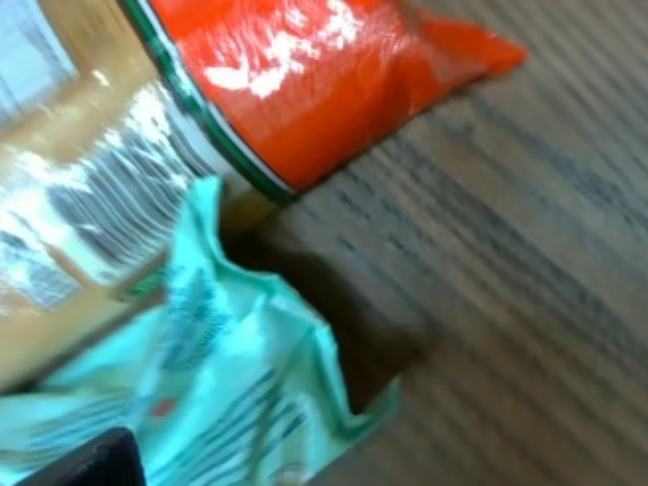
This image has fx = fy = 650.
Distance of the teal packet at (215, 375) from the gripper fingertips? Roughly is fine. Distance is 6 centimetres.
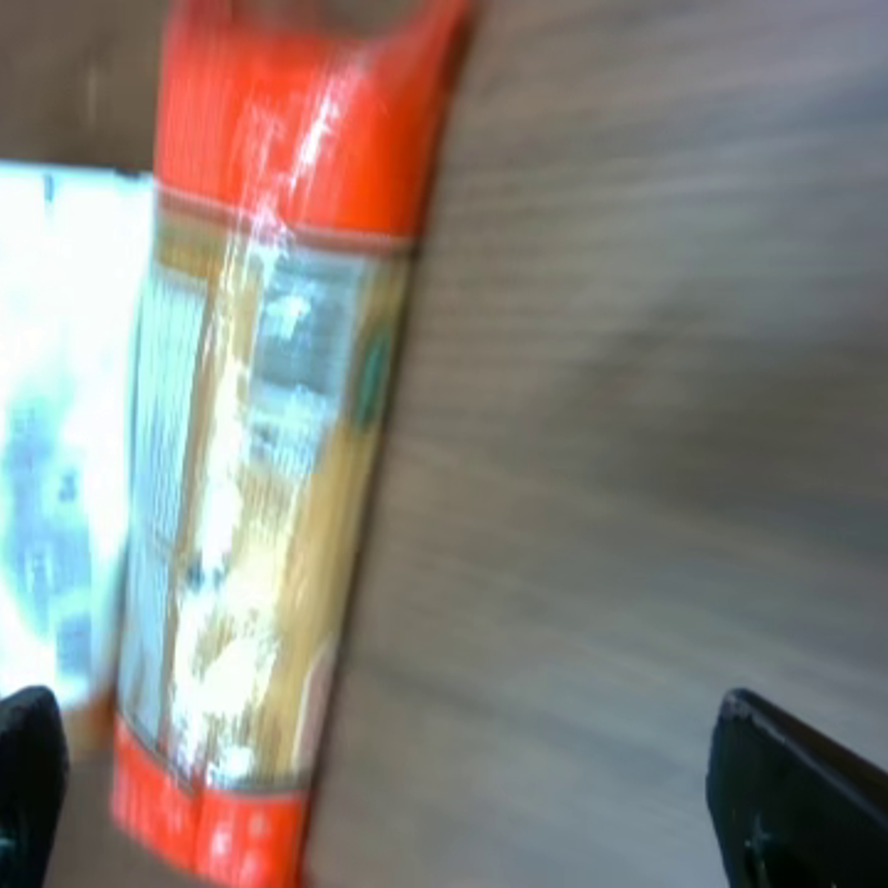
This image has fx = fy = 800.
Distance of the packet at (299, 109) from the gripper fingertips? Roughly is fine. Distance is 15 centimetres.
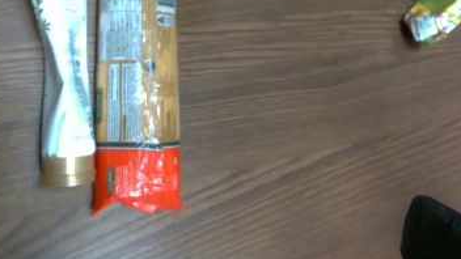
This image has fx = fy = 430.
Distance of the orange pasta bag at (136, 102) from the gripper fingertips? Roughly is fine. Distance is 31 centimetres.
